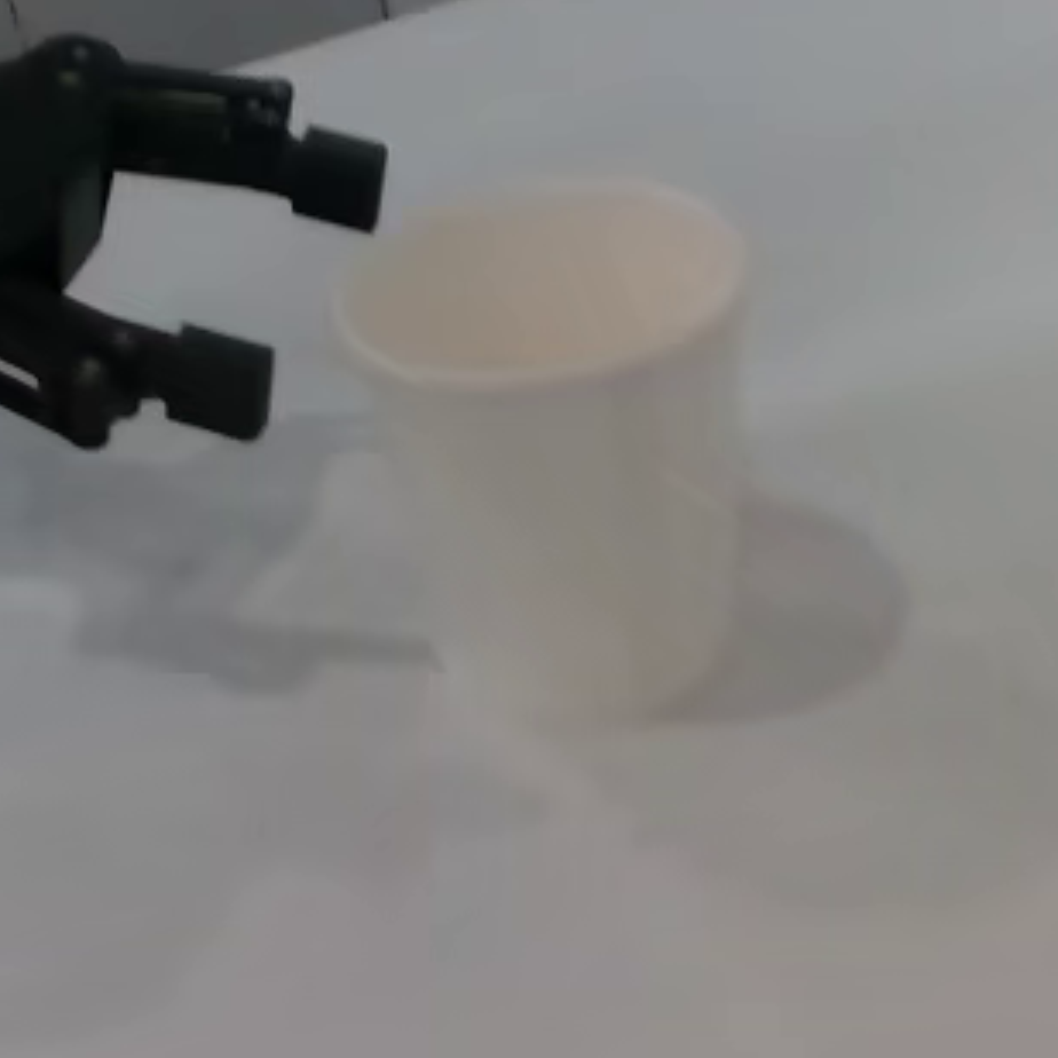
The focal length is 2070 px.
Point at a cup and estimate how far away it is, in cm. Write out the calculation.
Position in the image: (541, 331)
Endpoints: (511, 194), (672, 698)
Span in the image = sqrt((672 - 511)**2 + (698 - 194)**2) = 529 px
Actual span ~ 9.9 cm
Distance from the camera = focal length * actual span / span in the image = 2070 * 9.9 / 529 = 38.7 cm
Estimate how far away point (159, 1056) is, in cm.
33.9
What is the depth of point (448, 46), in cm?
68.6
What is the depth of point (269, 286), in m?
0.564
